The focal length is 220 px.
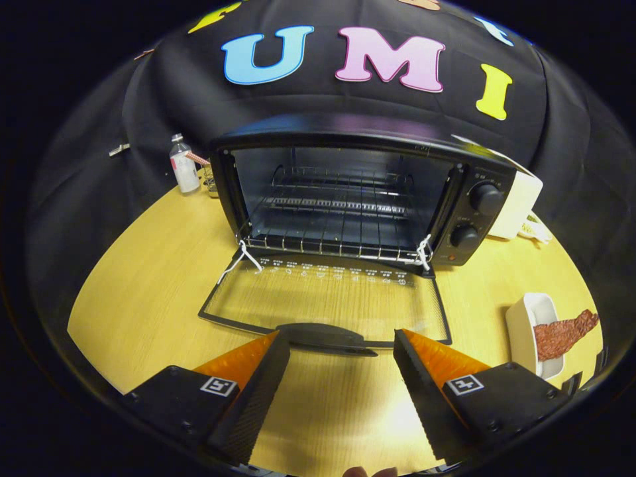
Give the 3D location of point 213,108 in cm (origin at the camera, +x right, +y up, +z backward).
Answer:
(-39.7, 54.3, -57.9)

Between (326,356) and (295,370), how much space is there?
1.53 inches

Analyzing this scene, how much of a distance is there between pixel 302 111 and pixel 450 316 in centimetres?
75.2

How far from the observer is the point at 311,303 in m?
0.26

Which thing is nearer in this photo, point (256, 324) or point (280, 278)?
point (256, 324)

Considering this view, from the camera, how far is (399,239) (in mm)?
302

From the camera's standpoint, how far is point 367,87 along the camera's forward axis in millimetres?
523

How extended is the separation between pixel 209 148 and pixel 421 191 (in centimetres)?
28.4

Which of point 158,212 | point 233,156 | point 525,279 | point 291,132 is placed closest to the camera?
point 291,132

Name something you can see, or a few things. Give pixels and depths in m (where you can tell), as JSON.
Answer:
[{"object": "wire rack", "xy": [334, 232]}, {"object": "wooden table", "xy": [142, 279]}, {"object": "small bottle", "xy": [183, 165], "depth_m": 0.454}, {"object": "white dish", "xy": [523, 318]}, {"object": "black toaster oven", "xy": [361, 192]}, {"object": "white box", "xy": [520, 199], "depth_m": 0.261}]

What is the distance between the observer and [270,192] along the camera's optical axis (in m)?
0.36

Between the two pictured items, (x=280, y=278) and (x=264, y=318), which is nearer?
(x=264, y=318)

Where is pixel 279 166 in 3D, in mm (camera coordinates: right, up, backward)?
(-75, 155, -384)

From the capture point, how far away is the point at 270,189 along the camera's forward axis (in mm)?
361

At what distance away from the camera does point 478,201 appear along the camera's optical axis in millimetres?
179

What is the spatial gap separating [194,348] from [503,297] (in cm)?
45.1

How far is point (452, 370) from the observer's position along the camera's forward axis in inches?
2.76

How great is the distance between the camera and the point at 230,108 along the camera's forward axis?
590 mm
